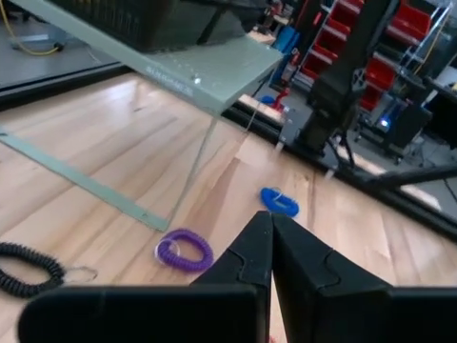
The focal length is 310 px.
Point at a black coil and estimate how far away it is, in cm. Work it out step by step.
Position in the image: (22, 290)
Edges: (9, 294), (28, 248)
Size in the image = √((28 − 9)² + (294 − 248)²) = 50 px
Actual size ≈ 3.4 cm
Depth = focal length × actual size ÷ size in the image = 310 × 3.4 ÷ 50 = 21.1 cm
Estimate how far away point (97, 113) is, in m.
0.422
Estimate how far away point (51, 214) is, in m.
0.272
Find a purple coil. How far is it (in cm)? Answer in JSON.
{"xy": [176, 261], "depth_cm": 28.2}
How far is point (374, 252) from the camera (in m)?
0.443
